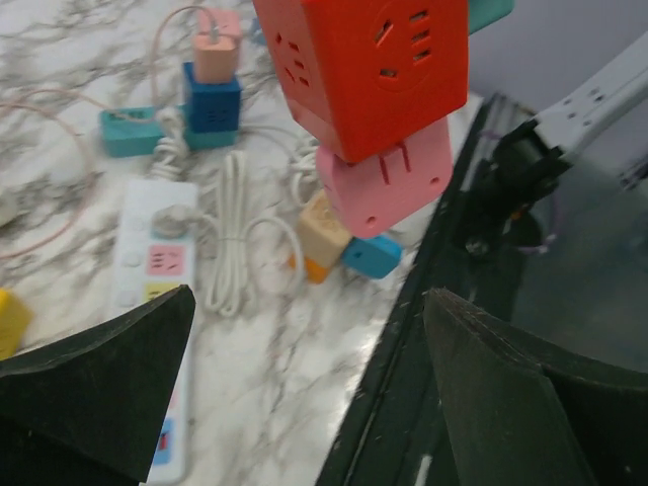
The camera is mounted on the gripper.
Of the two upright gridlines in a rule-of-thirds overlay, which one, right or left, is more distant from the white plug at (7,199)?
(A) left
(B) right
(B) right

Is the pink plug at (375,192) the wrong answer to 'which is more to the right in this image, the pink plug at (375,192) or the white power strip at (154,263)?'
(A) no
(B) yes
(A) no

If I nudge the pink plug at (375,192) away from the white power strip at (154,263), which way does it travel in the photo, right or left?
(A) right
(B) left
(A) right

Should the photographer's focus distance for the pink plug at (375,192) be set farther or nearer compared with that for the white power strip at (154,263)?
(A) nearer
(B) farther
(A) nearer

